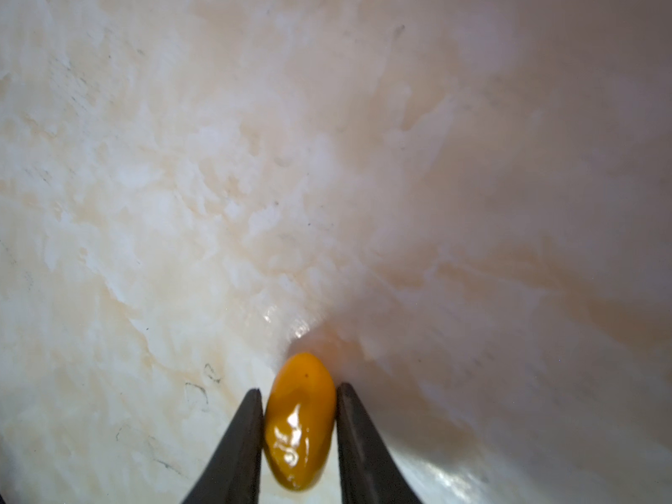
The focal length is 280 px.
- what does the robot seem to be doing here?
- it seems to be picking up or placing a small object on a flat surface.
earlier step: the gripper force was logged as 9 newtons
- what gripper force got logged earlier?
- the gripper force was logged as 9 newtons.
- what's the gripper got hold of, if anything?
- it's got a small, glossy yellow-orange oval object that looks like a kumquat.
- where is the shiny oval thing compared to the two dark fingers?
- between the two fingers
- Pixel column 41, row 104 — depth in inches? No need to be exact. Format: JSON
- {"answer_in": 5}
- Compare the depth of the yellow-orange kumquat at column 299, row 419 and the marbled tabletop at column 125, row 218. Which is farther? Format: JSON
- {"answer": "marbled tabletop"}
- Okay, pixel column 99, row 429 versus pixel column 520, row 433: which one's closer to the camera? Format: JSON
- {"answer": "pixel column 520, row 433"}
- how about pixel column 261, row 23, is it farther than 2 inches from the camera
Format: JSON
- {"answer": true}
